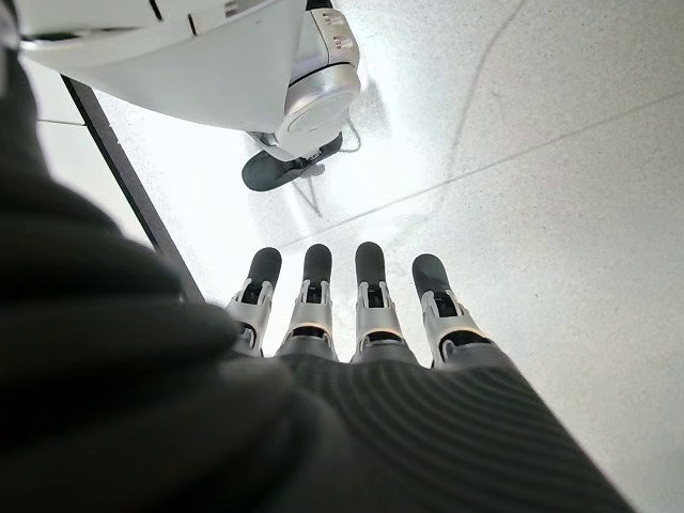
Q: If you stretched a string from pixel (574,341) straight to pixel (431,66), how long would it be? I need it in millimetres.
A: 532
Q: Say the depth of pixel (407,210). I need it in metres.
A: 0.544
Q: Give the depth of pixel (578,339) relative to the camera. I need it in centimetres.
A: 57.3
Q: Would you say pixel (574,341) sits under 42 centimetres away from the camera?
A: no
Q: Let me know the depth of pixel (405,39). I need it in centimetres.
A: 47.3
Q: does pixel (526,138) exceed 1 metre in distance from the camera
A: no
